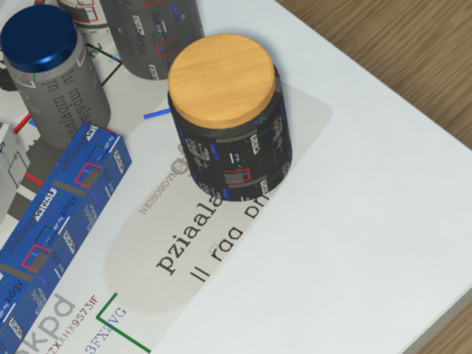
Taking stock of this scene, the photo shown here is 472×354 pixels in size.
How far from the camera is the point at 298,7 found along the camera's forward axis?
2170 millimetres

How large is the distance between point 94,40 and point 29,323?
0.289 meters

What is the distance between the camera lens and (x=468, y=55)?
2060mm

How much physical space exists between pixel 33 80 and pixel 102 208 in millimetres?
126

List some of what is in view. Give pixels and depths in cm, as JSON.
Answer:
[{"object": "jar", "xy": [53, 73], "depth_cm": 91.8}]

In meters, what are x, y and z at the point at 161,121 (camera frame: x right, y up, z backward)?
(-0.065, 0.049, -1.014)

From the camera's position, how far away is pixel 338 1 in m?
2.163

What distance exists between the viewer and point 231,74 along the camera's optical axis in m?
0.877

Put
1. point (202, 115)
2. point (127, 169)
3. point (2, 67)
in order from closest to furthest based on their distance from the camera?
point (202, 115) → point (127, 169) → point (2, 67)

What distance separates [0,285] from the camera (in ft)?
2.954

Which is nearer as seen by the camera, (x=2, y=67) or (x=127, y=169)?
(x=127, y=169)

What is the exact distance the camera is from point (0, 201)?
0.969m

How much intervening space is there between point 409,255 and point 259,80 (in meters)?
0.186

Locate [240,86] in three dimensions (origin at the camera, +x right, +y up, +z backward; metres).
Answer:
(0.003, 0.068, -0.870)

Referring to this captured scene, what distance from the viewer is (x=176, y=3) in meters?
0.961

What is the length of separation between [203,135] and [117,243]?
0.139 meters

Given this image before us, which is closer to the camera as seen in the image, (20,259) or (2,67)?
(20,259)

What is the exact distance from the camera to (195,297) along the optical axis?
36.24 inches
